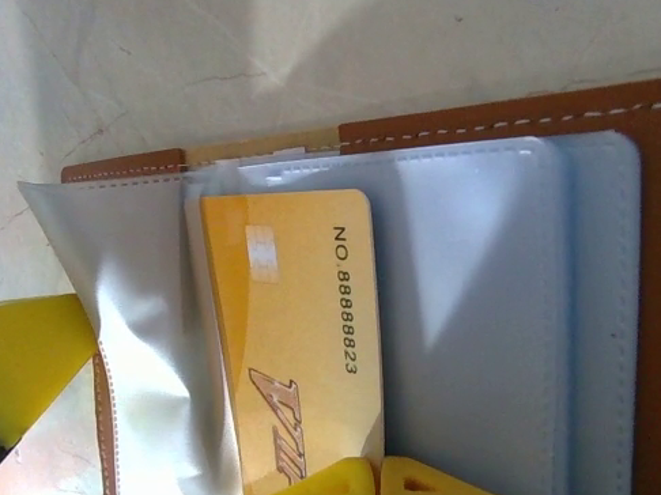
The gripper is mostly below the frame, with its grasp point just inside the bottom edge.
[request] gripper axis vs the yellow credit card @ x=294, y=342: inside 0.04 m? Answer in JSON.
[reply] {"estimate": true}
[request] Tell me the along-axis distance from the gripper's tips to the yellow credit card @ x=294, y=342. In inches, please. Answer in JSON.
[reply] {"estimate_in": 0.5}
